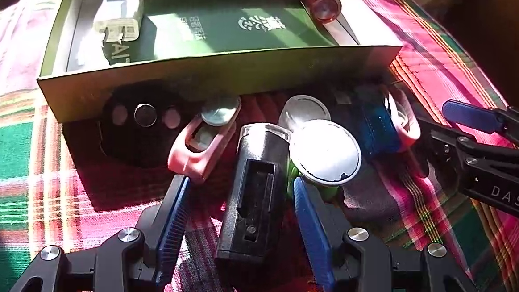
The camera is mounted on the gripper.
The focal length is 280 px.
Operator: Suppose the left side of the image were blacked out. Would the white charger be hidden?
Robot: yes
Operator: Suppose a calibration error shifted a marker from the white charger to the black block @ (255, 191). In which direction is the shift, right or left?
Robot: right
